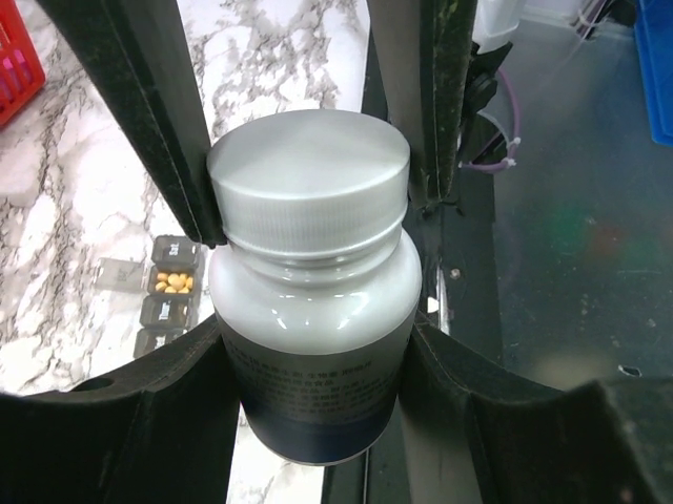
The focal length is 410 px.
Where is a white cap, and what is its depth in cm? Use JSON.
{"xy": [309, 183], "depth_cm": 6.8}
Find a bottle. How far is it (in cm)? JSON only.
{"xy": [313, 280], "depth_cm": 7.6}
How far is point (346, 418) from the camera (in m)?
0.10
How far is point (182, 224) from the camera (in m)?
0.07
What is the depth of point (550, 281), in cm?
43.5
